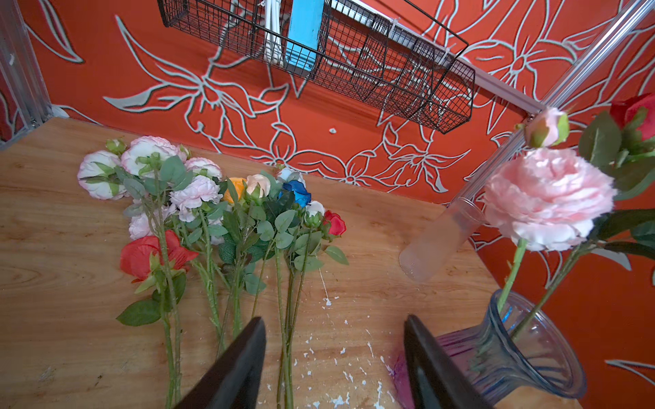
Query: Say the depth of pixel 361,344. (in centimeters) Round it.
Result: Approx. 39 cm
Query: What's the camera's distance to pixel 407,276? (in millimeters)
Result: Approx. 548 mm
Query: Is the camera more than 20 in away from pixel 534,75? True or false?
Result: True
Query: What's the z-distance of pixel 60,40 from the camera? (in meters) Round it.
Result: Approx. 0.43 m
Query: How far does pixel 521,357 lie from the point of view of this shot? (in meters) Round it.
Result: Approx. 0.22 m
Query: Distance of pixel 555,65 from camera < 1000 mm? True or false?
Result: True
